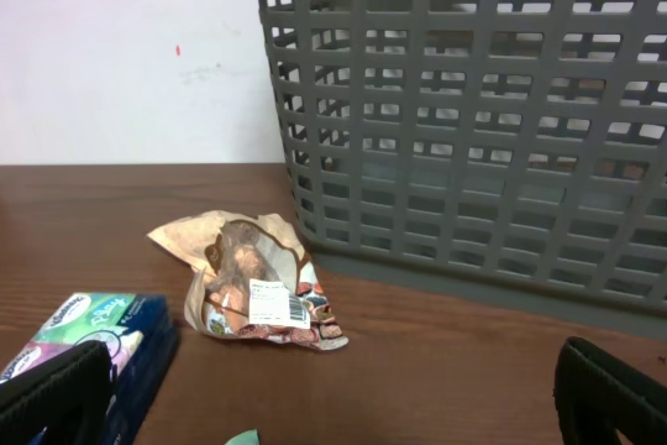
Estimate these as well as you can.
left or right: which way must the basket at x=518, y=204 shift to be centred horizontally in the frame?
left
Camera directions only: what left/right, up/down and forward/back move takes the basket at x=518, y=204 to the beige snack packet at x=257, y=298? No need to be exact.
left by 184 millimeters, down by 72 millimeters, forward by 43 millimeters
